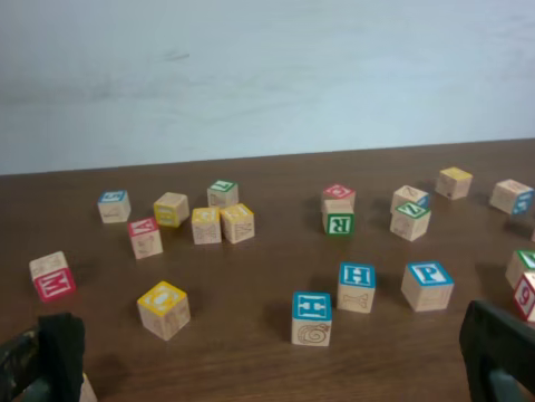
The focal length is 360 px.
In reality, the block at x=311, y=325 is 3.0 cm wide.
From the lens, the cube at x=428, y=284 is about 30.9 cm away.
The cube at x=428, y=284 has a width of 4.3 cm.
The real-world distance between the block at x=311, y=325 and the cube at x=428, y=284 is approximately 11.1 cm.
